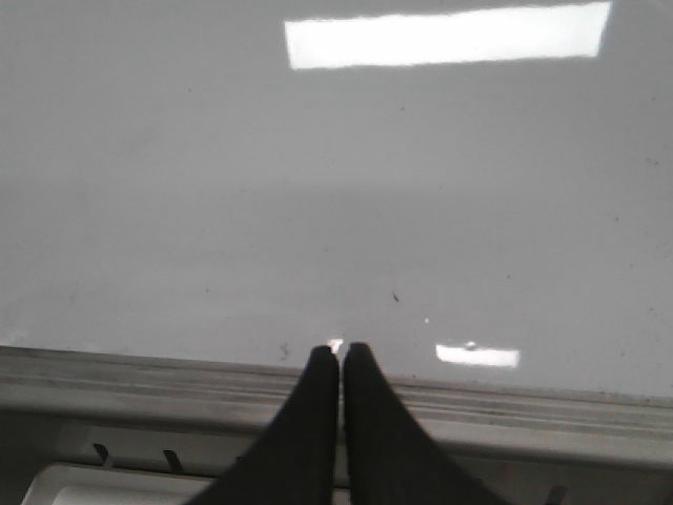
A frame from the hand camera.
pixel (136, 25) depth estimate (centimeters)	18.8
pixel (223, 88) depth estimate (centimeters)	18.3
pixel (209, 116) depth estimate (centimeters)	18.3
